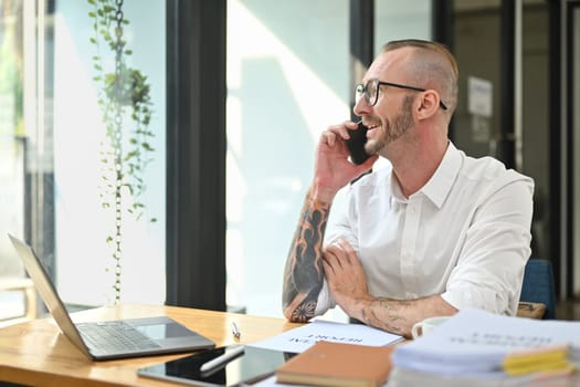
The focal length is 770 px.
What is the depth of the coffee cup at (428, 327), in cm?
135.5
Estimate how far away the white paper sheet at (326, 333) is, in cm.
159.0
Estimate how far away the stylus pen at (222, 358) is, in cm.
132.8
